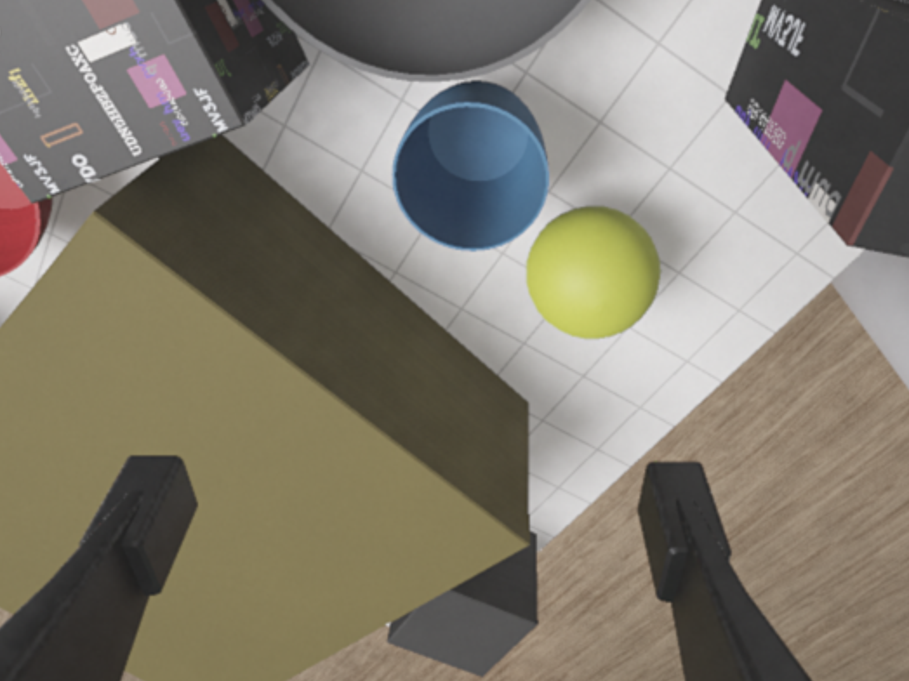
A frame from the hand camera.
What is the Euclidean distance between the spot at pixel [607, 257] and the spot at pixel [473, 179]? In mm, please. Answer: Approximately 70 mm.
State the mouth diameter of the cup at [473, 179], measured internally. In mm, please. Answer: Approximately 53 mm.
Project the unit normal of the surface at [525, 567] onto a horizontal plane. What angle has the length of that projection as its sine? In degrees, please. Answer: Approximately 90 degrees.
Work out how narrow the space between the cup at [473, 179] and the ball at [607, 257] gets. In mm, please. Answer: Approximately 17 mm.
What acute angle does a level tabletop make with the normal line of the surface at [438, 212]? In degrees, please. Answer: Approximately 4 degrees.
